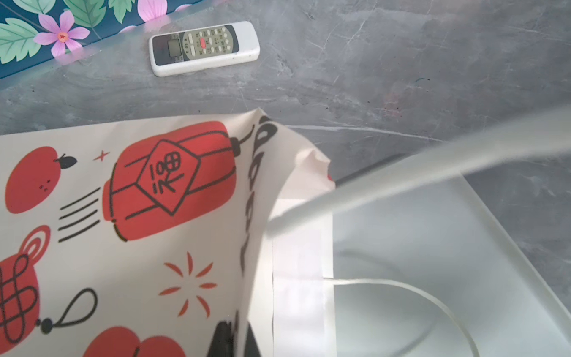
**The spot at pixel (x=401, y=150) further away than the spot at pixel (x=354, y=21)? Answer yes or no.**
No

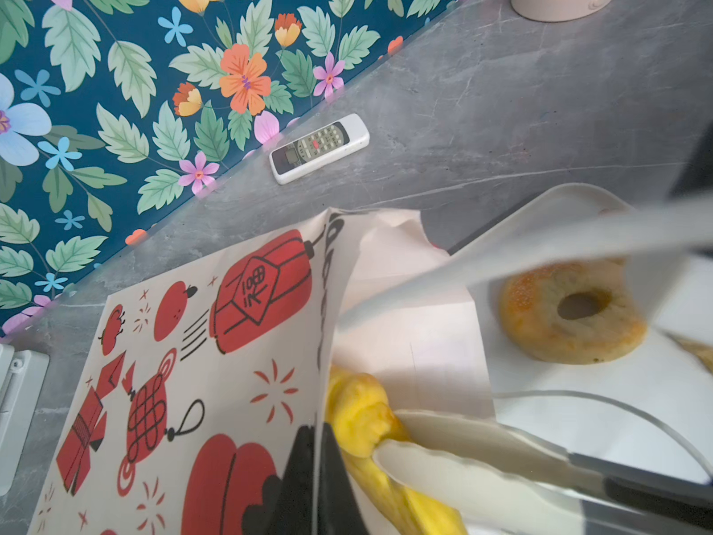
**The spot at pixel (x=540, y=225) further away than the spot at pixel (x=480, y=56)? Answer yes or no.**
No

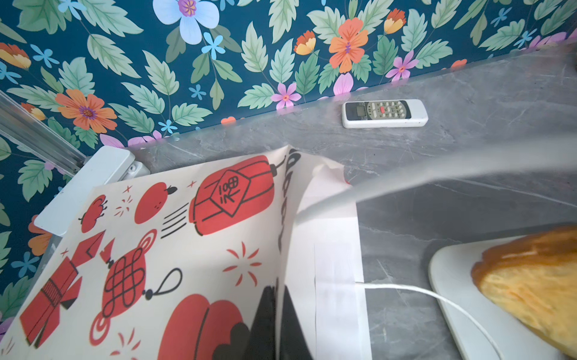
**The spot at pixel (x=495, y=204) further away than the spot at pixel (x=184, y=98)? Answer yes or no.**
No

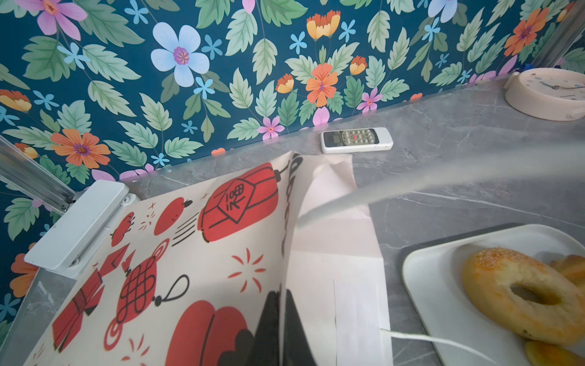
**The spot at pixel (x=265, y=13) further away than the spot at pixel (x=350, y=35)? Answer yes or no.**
No

